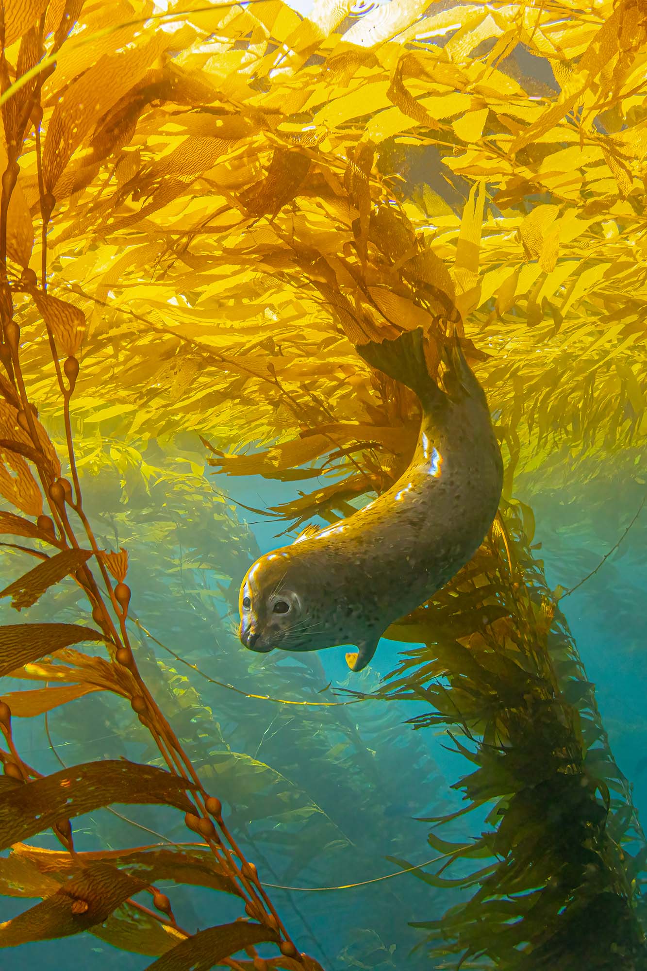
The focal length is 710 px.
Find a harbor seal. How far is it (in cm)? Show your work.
Location: (388, 526)
Edge pixels: (294, 648), (484, 392)
Size in pixels = sqrt((484 - 294)**2 + (648 - 392)**2) = 319 px
True size ~ 95.0 cm
Distance from the camera = focal length * true size / size in pixels = 710 * 95.0 / 319 = 211.4 cm
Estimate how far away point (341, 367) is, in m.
3.103
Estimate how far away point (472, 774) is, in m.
3.118
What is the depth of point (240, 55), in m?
2.523
